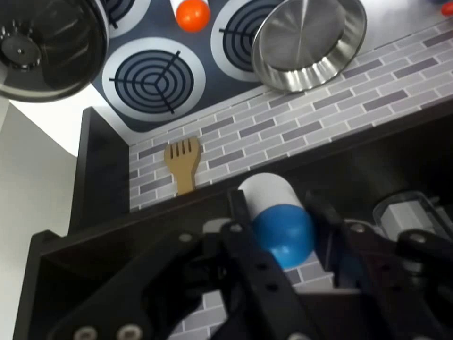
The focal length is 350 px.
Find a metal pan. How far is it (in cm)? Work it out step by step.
Position in the image: (313, 29)
Endpoints: (252, 46), (360, 46)
Apparent size = 360 - 252 = 108 px
Physical size ≈ 12.0 cm
Depth = focal length · physical size / apparent size = 350 · 12.0 / 108 = 38.9 cm
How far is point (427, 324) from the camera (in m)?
0.074
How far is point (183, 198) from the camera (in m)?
0.233
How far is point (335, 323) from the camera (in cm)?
8.5
